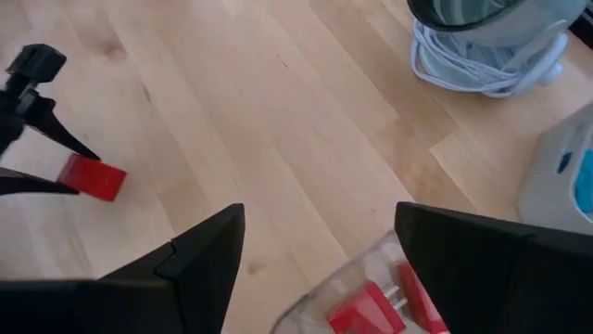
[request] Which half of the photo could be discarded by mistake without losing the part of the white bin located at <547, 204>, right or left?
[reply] left
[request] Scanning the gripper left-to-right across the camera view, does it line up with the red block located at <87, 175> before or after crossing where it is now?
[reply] before
